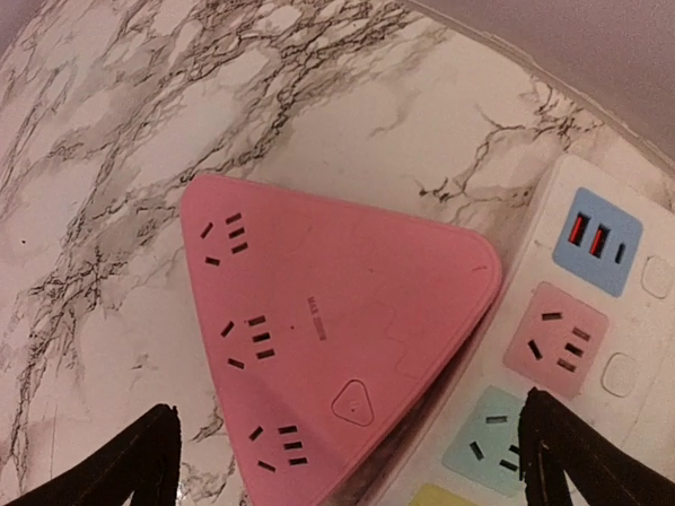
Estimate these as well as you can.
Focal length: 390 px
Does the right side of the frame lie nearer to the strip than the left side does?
yes
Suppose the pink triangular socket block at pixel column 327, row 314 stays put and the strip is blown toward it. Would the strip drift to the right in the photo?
no
